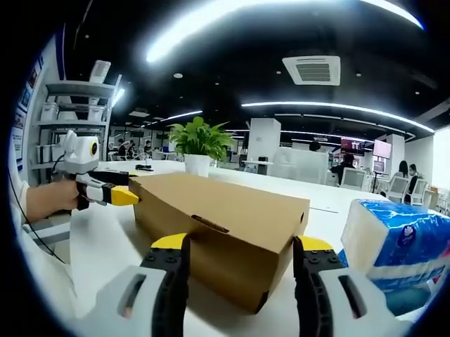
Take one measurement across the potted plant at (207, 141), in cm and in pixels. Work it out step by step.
True span ≈ 25.6 cm
Opposite edges: (183, 154), (224, 132)
Span in the image = √((224 - 183)² + (154 - 132)²) = 47 px
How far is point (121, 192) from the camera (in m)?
0.17
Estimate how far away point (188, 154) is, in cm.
76.4
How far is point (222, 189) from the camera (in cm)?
19.9
